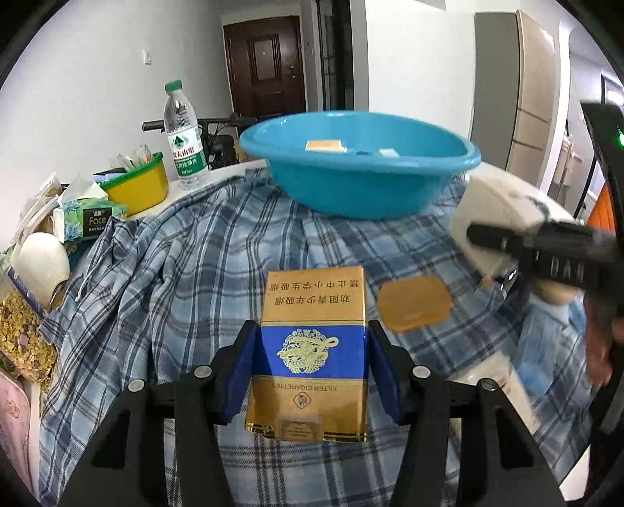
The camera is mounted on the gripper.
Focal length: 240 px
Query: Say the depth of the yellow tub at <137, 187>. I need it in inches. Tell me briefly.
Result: Roughly 13.3 inches from the viewpoint.
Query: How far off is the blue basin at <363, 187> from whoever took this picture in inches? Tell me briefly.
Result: Depth: 8.9 inches.
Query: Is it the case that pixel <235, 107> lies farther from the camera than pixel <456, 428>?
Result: yes
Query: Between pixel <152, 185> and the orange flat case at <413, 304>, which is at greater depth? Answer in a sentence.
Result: Pixel <152, 185> is further away.
